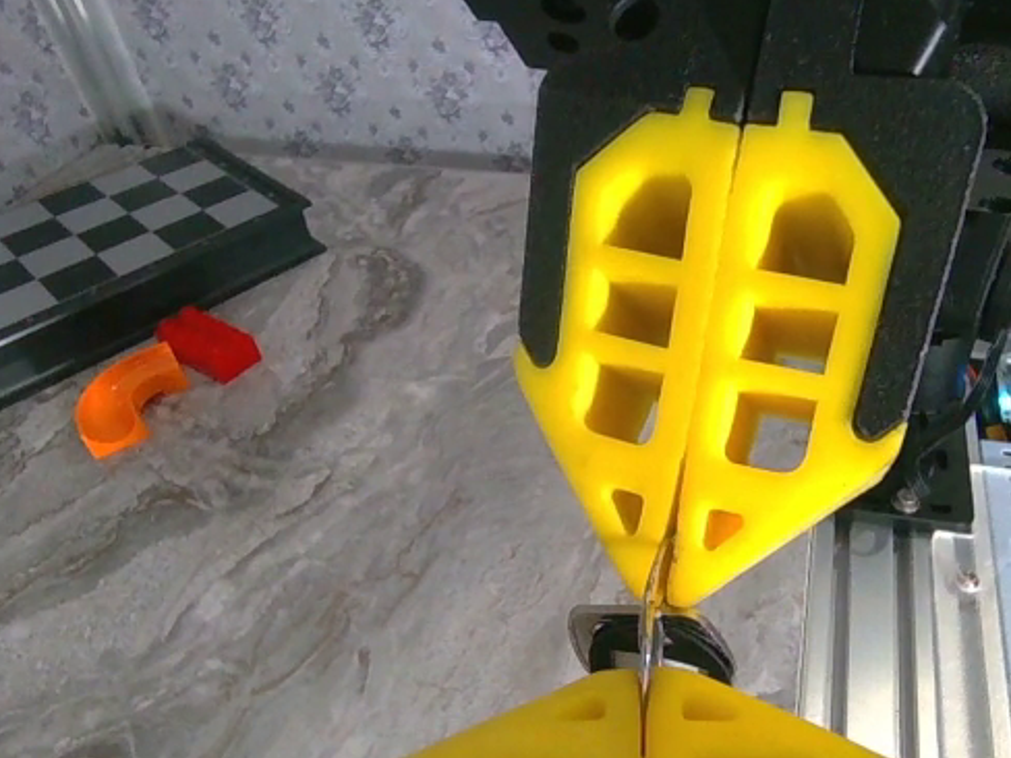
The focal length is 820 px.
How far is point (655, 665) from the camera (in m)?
0.089
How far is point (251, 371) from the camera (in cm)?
52.9
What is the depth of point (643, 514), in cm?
10.6
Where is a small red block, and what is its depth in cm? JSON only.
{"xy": [206, 342], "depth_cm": 52.0}
